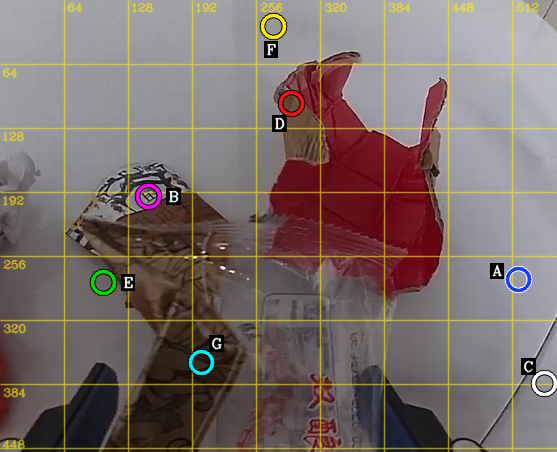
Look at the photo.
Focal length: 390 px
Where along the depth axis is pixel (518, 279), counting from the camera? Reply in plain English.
Maybe 15.7 centimetres.

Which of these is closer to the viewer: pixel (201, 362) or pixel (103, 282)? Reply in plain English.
The nearer one is pixel (201, 362).

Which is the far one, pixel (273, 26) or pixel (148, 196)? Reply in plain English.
Pixel (273, 26) is further.

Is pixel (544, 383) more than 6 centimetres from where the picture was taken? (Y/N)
Y.

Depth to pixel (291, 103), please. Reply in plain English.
12.3 centimetres or so.

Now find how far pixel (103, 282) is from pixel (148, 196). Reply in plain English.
Roughly 3.8 centimetres.

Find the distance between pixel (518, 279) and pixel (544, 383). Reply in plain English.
Roughly 5.0 centimetres.

